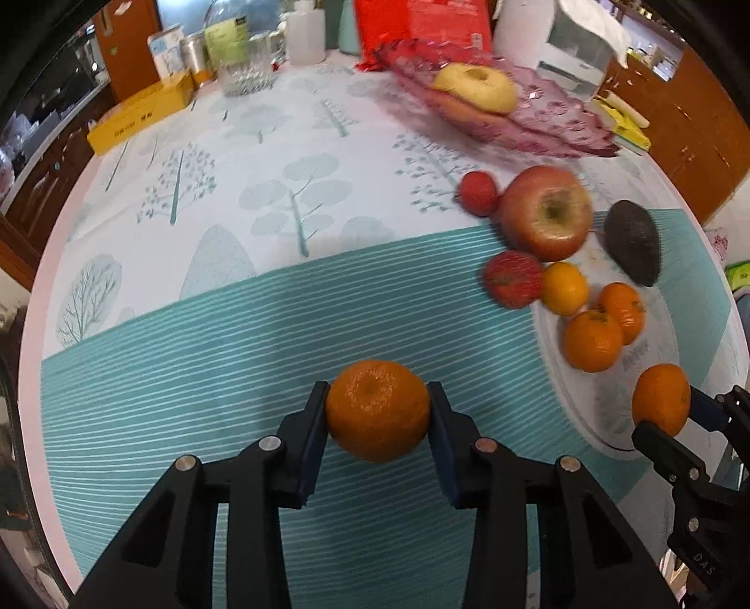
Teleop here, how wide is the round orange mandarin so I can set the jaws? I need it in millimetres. 39 mm
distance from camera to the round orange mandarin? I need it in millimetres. 95 mm
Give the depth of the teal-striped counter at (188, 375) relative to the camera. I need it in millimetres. 139 mm
